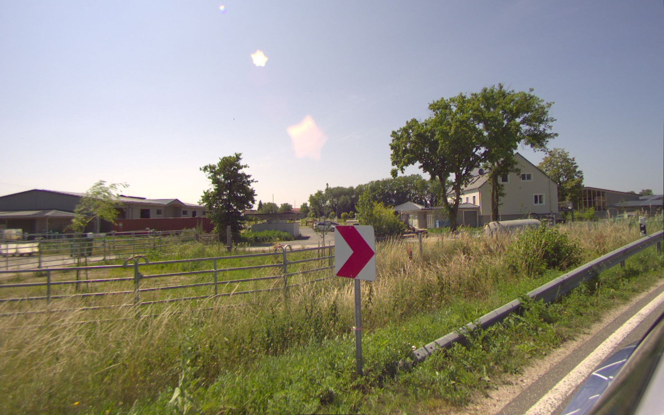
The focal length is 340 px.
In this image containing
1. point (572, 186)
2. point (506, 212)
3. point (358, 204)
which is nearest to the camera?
point (358, 204)

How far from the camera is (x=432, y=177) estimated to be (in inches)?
1611

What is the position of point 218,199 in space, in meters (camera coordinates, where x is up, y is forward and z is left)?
(0.43, 34.23, 10.88)

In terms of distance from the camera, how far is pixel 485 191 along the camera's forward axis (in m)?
49.3

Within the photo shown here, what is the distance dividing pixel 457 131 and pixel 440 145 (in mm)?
2293

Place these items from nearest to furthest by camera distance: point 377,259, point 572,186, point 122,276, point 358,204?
1. point 377,259
2. point 122,276
3. point 358,204
4. point 572,186

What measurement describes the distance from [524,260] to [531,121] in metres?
42.1

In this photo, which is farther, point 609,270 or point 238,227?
point 238,227

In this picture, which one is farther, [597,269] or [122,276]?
[122,276]

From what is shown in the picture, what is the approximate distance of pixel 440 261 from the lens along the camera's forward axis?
11905 mm

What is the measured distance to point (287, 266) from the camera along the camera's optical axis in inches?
679

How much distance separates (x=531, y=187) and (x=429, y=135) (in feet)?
70.7

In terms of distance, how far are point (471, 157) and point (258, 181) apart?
23.5m

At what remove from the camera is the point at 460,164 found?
38.0 metres

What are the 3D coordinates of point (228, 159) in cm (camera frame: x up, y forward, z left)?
(415, 3396, 984)

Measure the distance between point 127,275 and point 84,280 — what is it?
5.83 feet

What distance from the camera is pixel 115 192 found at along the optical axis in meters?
13.2

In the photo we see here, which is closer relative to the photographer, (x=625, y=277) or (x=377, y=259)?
(x=625, y=277)

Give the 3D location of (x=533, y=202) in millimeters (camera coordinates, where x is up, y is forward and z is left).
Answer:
(174, 48781, -29285)

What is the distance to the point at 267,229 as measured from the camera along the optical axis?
39.9 metres

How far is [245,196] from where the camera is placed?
3624 cm

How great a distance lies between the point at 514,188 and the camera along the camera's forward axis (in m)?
49.0

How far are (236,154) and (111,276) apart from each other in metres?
20.8
